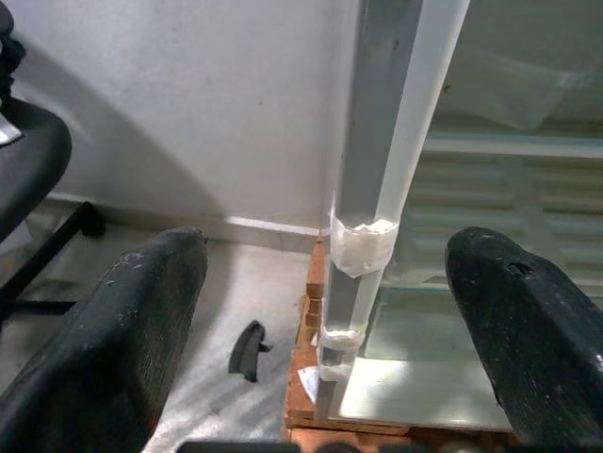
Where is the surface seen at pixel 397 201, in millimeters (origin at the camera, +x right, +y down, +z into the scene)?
(41, -12, 171)

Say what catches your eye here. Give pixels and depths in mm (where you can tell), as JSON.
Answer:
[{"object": "white wall", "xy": [188, 104], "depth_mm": 692}, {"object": "black office chair", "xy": [34, 179], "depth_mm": 519}, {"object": "fridge", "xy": [396, 123], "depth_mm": 137}, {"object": "small dark curved scrap", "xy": [247, 348], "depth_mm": 807}, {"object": "grey floor", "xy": [218, 302], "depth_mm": 876}, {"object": "glass shelf", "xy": [514, 146]}]

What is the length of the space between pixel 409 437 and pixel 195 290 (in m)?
0.676

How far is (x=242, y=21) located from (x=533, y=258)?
23.22 inches

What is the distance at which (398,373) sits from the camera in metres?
0.545

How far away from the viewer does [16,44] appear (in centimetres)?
60.5

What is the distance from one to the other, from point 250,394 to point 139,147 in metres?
0.550

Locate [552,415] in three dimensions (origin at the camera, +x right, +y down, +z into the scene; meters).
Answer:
(0.041, 0.031, 0.064)

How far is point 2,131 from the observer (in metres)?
0.505

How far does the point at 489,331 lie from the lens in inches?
3.22

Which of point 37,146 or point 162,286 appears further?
point 37,146

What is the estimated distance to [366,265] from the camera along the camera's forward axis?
0.204 metres

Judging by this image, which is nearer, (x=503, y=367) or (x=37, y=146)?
(x=503, y=367)

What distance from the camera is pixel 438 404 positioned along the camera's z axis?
52.1cm

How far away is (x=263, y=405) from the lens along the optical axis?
2.464ft

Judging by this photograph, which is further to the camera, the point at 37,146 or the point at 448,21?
the point at 37,146

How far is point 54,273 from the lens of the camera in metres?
0.907

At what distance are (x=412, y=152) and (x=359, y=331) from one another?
17.2cm
